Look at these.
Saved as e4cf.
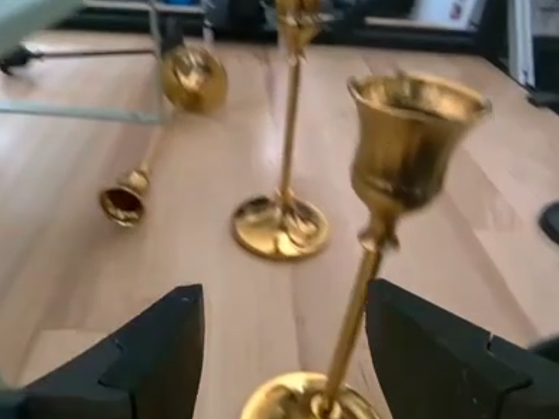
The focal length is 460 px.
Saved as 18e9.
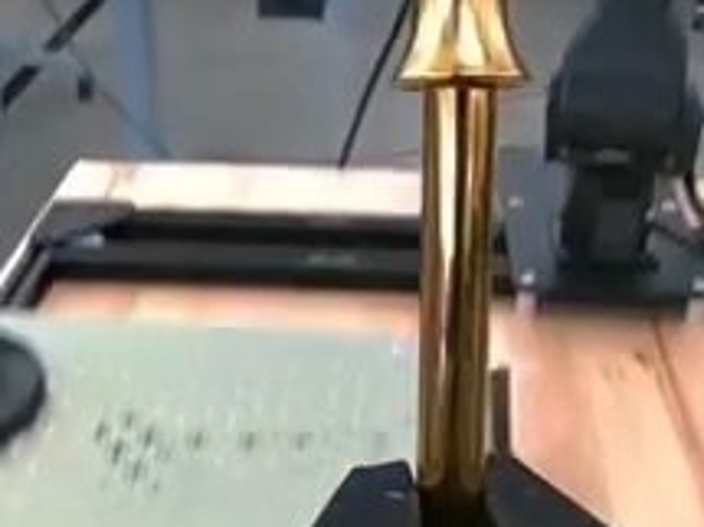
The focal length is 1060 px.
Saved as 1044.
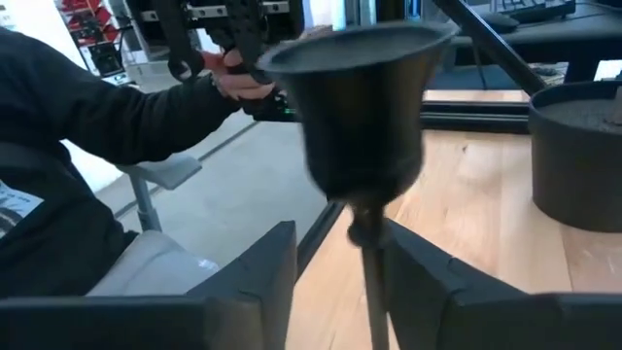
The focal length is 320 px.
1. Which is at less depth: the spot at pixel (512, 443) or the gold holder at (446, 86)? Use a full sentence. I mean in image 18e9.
Weighing the spot at pixel (512, 443) against the gold holder at (446, 86) for camera distance, the nearer is the gold holder at (446, 86).
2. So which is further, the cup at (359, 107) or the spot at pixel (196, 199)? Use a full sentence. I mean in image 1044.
Looking at the cup at (359, 107) and the spot at pixel (196, 199), the one further back is the spot at pixel (196, 199).
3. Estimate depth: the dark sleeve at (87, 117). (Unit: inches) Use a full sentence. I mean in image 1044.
Seen from the camera, the dark sleeve at (87, 117) lies at a depth of 18.9 in.
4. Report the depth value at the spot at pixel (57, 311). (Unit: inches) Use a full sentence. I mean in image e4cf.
Seen from the camera, the spot at pixel (57, 311) lies at a depth of 9.7 in.
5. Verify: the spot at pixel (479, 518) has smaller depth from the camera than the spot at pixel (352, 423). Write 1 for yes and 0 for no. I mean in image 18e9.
1
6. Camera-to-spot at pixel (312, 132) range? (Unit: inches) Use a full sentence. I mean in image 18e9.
Looking through the camera, the spot at pixel (312, 132) is about 120.5 in away.
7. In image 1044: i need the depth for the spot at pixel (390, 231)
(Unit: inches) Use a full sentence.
The z-distance from the camera to the spot at pixel (390, 231) is 3.6 in.
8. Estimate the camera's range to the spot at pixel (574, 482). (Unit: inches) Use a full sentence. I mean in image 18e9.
The distance from the camera to the spot at pixel (574, 482) comes out to 21.0 in.
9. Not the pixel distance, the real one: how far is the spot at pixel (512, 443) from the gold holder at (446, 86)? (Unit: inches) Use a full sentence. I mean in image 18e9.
In the real scene, the spot at pixel (512, 443) and the gold holder at (446, 86) are separated by 19.2 in, point to point.
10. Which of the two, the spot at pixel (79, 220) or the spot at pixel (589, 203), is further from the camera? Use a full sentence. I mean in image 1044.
Comparing the spot at pixel (589, 203) and the spot at pixel (79, 220), the more distant object is the spot at pixel (79, 220).
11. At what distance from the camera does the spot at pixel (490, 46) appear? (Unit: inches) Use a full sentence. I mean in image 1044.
Measured from the camera, the spot at pixel (490, 46) is 15.6 in away.
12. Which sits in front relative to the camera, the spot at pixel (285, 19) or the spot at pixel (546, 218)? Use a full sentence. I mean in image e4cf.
Depth-wise, of the spot at pixel (285, 19) and the spot at pixel (546, 218), the nearer is the spot at pixel (285, 19).
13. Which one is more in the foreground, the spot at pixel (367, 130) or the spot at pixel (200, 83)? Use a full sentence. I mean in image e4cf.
Of the two, the spot at pixel (367, 130) and the spot at pixel (200, 83), the one nearest the camera is the spot at pixel (367, 130).
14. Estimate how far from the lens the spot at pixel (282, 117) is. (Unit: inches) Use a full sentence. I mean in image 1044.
The spot at pixel (282, 117) sits 23.6 in from the camera.
